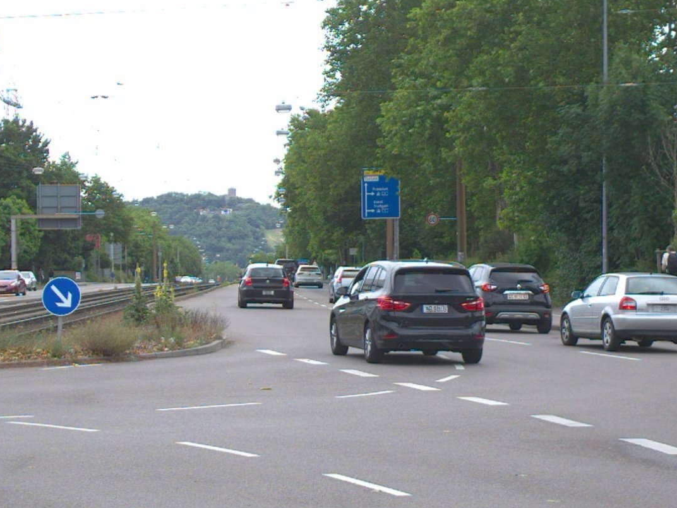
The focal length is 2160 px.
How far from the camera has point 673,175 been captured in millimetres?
62991

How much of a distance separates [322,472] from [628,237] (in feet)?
166

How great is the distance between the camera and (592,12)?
66.1 metres

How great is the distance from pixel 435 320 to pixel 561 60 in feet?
118

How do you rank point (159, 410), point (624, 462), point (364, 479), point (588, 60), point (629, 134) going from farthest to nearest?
point (588, 60)
point (629, 134)
point (159, 410)
point (624, 462)
point (364, 479)

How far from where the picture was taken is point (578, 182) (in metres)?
69.4

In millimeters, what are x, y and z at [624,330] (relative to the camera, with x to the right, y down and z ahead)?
(5168, 1374, 39122)

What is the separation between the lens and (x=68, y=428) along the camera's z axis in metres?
20.3

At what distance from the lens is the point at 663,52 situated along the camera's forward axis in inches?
2753

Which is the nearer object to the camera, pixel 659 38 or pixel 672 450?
pixel 672 450

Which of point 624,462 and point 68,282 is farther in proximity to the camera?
point 68,282

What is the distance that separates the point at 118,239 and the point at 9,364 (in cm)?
297

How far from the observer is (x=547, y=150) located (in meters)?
70.3

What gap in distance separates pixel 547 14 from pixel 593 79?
447 cm

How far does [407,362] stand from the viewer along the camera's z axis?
32782 mm

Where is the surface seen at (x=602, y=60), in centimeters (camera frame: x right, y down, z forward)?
(813, -592, 6701)

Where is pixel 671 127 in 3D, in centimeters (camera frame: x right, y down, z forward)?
(955, -361, 6229)

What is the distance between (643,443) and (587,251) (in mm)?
50581

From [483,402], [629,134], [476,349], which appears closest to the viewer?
[483,402]

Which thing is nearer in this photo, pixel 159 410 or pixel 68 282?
pixel 159 410

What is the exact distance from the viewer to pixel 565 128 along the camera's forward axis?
70595mm

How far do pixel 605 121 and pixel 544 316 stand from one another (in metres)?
22.0

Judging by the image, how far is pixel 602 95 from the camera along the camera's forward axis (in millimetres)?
70562
